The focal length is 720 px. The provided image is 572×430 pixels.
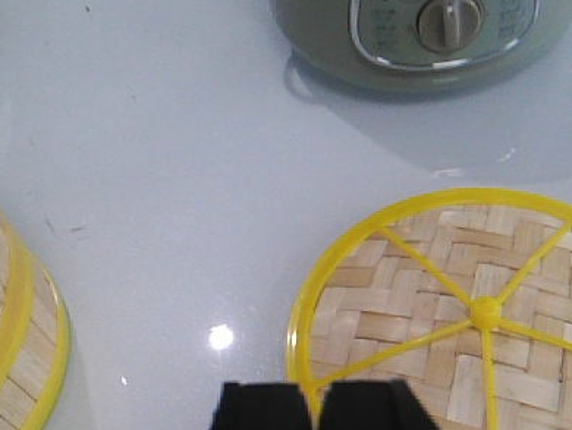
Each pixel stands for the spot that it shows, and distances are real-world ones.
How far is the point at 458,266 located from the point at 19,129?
376 millimetres

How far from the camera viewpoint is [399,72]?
505mm

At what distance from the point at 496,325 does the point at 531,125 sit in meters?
0.20

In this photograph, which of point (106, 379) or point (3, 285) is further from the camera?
point (106, 379)

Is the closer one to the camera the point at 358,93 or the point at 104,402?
the point at 104,402

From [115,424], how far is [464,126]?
31.4 centimetres

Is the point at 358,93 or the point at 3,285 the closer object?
the point at 3,285

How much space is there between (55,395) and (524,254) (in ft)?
0.94

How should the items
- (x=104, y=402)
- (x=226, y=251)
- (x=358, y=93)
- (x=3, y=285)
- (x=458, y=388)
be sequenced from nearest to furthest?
1. (x=458, y=388)
2. (x=3, y=285)
3. (x=104, y=402)
4. (x=226, y=251)
5. (x=358, y=93)

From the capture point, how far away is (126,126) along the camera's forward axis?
0.58 metres

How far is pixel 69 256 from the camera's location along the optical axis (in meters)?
0.51

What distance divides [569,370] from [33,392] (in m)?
0.29

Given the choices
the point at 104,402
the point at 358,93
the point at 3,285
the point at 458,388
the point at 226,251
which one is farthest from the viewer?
the point at 358,93

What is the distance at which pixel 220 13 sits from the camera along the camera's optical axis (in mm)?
653

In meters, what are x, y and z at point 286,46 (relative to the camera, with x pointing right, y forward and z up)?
(0.001, 0.613, 0.141)

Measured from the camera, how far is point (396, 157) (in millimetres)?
517

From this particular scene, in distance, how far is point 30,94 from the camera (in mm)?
620

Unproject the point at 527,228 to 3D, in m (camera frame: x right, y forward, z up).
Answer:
(0.145, 0.431, -0.008)

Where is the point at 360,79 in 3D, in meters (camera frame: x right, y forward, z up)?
(0.054, 0.526, 0.098)

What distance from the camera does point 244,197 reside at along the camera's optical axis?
51.6 cm

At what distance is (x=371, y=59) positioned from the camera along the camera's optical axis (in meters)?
0.50

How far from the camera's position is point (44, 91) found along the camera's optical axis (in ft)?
2.03

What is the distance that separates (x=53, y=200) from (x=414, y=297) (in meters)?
0.28
